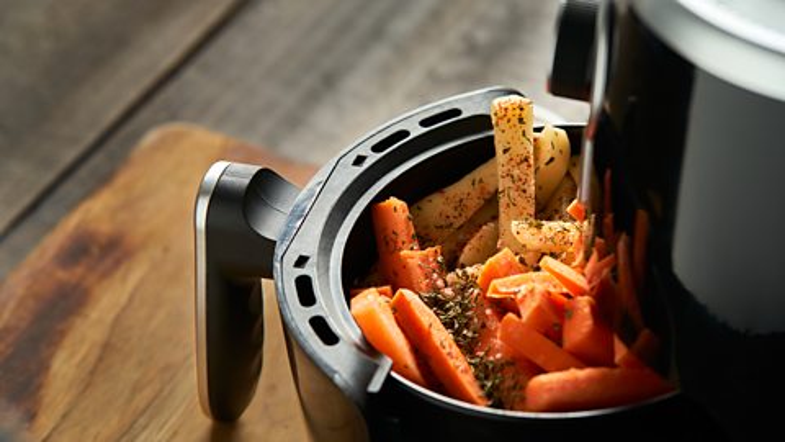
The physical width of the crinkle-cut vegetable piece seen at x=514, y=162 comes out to 0.6 inches.
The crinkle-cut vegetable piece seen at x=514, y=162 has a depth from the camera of 37.1 inches.
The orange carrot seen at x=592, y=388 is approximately 0.7 inches in width.
